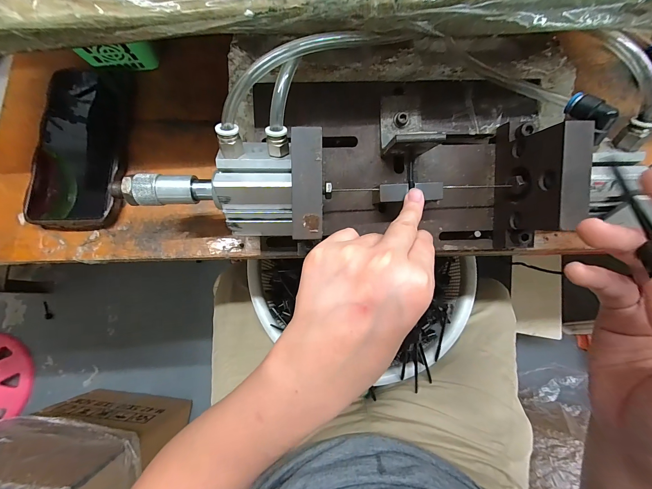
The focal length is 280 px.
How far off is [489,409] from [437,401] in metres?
0.064

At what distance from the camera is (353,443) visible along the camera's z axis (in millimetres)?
311

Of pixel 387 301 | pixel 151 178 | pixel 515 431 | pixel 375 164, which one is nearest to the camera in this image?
pixel 387 301

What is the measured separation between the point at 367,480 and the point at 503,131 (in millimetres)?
340

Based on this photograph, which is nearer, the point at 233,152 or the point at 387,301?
the point at 387,301

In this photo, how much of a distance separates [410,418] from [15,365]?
3.964ft

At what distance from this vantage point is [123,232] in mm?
272

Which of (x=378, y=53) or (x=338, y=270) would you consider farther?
(x=378, y=53)

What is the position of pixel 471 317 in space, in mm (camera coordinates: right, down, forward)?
(233, 117, 452)

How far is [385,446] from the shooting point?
1.022ft

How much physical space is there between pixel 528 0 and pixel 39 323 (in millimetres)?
1353

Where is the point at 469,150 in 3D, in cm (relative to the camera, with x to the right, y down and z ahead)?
(12.7, -8.3, 25.0)

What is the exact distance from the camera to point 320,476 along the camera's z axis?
0.906 feet

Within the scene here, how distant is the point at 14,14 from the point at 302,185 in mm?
186

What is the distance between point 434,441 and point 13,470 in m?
0.655

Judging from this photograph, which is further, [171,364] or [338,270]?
[171,364]

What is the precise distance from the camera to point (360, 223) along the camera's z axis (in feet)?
0.832

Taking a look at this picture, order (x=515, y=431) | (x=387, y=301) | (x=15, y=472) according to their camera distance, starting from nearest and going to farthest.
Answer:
(x=387, y=301), (x=515, y=431), (x=15, y=472)

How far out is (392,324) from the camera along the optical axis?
143 mm

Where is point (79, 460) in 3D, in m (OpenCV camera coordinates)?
(-0.436, 0.383, 0.500)

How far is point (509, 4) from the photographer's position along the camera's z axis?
0.167 m

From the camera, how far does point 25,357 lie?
35.46 inches

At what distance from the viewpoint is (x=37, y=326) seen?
0.917 m
